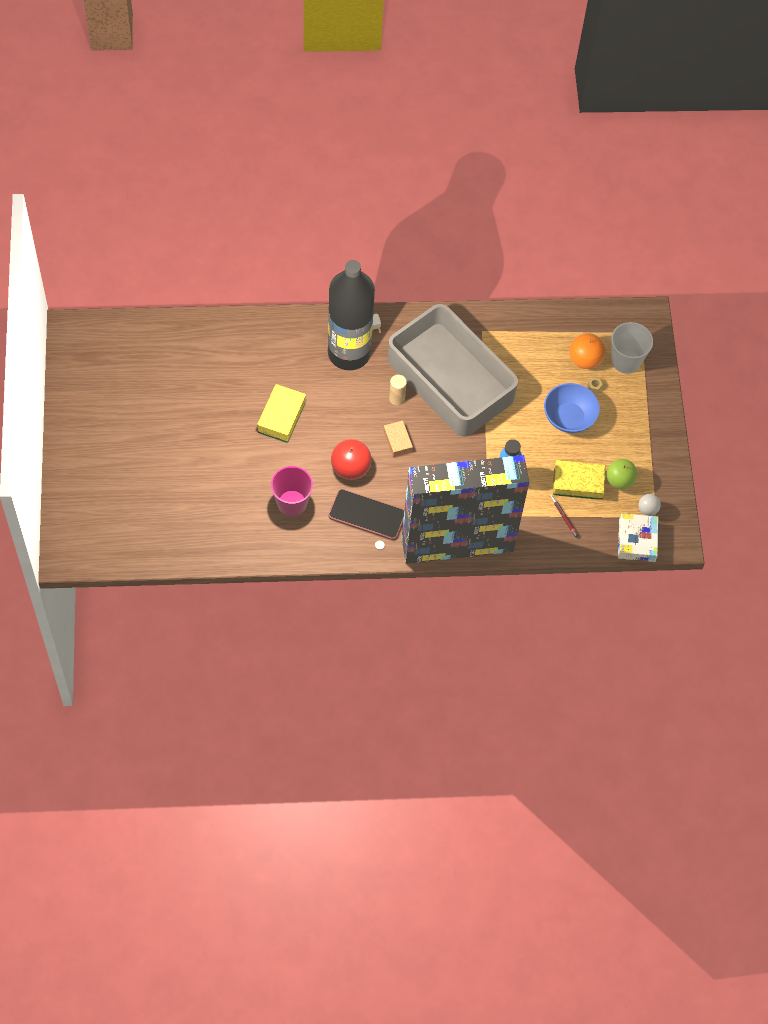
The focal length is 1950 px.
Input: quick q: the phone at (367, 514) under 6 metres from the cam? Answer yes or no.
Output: Yes
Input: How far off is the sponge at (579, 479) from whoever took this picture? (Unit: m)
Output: 3.8 metres
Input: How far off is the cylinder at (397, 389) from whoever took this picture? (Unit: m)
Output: 3.9 metres
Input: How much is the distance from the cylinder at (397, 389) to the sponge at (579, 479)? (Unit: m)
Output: 0.4 metres
